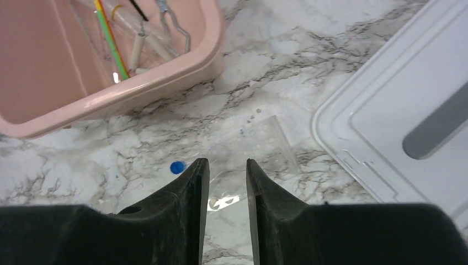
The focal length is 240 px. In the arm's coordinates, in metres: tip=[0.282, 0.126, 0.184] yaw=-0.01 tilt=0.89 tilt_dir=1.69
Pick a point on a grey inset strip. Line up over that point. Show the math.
Grey inset strip: pixel (441, 125)
Where the gripper would land: (252, 149)
Offset right in the image ≈ 0.218 m
Offset up in the image ≈ 0.027 m
Image right, in the arm's axes = (cos(yaw), sin(yaw)) = (cos(-0.01), sin(-0.01)) = (1.000, -0.010)
Image up, in the arm's axes = (-sin(yaw), cos(yaw)) = (0.010, 1.000)
Move = offset right · image right + offset up · image up = 0.218 · (1.000, -0.010) + 0.027 · (0.010, 1.000) = (0.218, 0.025) m
New position = tip + move = (0.282, 0.126) + (0.218, 0.025) = (0.500, 0.151) m
Length of the move = √(0.218² + 0.025²) = 0.219 m
Lined up before moving (within 0.02 m)? 0.219 ≥ 0.02, so no
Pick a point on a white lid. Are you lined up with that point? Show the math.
White lid: pixel (387, 105)
Where the gripper would land: (252, 149)
Offset right in the image ≈ 0.161 m
Offset up in the image ≈ 0.053 m
Image right, in the arm's axes = (cos(yaw), sin(yaw)) = (cos(-0.01), sin(-0.01)) = (1.000, -0.010)
Image up, in the arm's axes = (-sin(yaw), cos(yaw)) = (0.010, 1.000)
Move = offset right · image right + offset up · image up = 0.161 · (1.000, -0.010) + 0.053 · (0.010, 1.000) = (0.162, 0.051) m
New position = tip + move = (0.282, 0.126) + (0.162, 0.051) = (0.444, 0.177) m
Length of the move = √(0.162² + 0.051²) = 0.170 m
Lined up (within 0.02 m)? 0.170 ≥ 0.02, so no
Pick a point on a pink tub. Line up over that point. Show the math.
Pink tub: pixel (54, 95)
Where the gripper would land: (252, 149)
Offset right in the image ≈ -0.201 m
Offset up in the image ≈ 0.064 m
Image right, in the arm's axes = (cos(yaw), sin(yaw)) = (cos(-0.01), sin(-0.01)) = (1.000, -0.010)
Image up, in the arm's axes = (-sin(yaw), cos(yaw)) = (0.010, 1.000)
Move = offset right · image right + offset up · image up = -0.201 · (1.000, -0.010) + 0.064 · (0.010, 1.000) = (-0.200, 0.066) m
New position = tip + move = (0.282, 0.126) + (-0.200, 0.066) = (0.082, 0.192) m
Length of the move = √((-0.200)² + 0.066²) = 0.211 m
Lined up before moving (within 0.02 m)? 0.211 ≥ 0.02, so no
